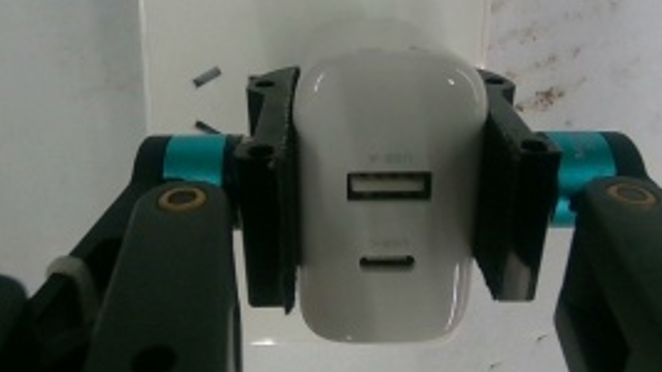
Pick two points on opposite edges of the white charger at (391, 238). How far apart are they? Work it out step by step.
Actual size ~ 5.5 cm
Endpoints: (391, 50), (391, 341)
Apparent size = 341 - 50 = 291 px
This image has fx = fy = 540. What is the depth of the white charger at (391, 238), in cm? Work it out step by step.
Depth = focal length * actual size / apparent size = 540 * 5.5 / 291 = 10.2 cm
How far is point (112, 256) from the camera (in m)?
0.076
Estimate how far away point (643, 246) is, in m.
0.064
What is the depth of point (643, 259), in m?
0.062
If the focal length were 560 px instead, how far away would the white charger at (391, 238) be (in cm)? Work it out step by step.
Depth = focal length * actual size / apparent size = 560 * 5.5 / 291 = 10.6 cm
